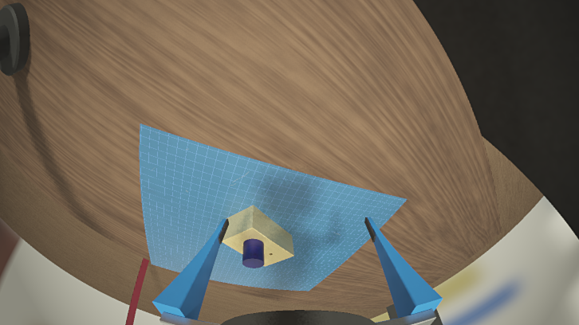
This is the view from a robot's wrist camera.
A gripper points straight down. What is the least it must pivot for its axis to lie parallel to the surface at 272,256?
Around 90°

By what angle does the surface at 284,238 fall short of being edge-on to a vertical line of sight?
Around 0°

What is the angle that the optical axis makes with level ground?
Around 52°

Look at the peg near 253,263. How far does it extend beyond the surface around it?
Around 0.026 m

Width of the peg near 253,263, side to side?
Around 0.025 m

